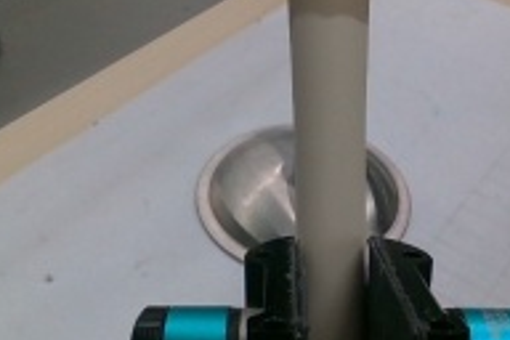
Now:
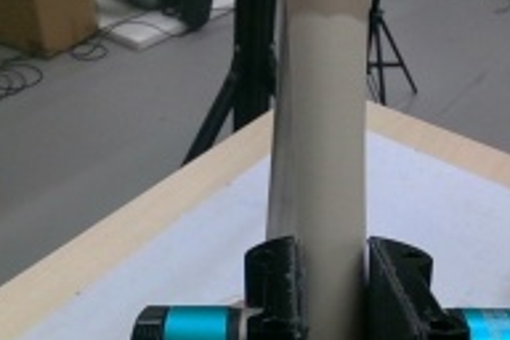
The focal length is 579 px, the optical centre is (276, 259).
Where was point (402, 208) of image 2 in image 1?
[452, 48]
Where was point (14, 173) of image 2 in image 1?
[33, 64]
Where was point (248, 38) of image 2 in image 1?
out of view
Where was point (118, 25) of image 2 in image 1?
out of view
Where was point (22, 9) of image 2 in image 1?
out of view
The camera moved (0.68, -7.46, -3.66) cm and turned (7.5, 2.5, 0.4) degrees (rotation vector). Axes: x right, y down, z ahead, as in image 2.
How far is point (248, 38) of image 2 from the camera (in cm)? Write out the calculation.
Same point in image 1: out of view, so can't triangulate
Estimated depth ≈ 135.6 cm
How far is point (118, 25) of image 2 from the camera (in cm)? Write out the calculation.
Same point in image 1: out of view, so can't triangulate
Estimated depth ≈ 227.8 cm
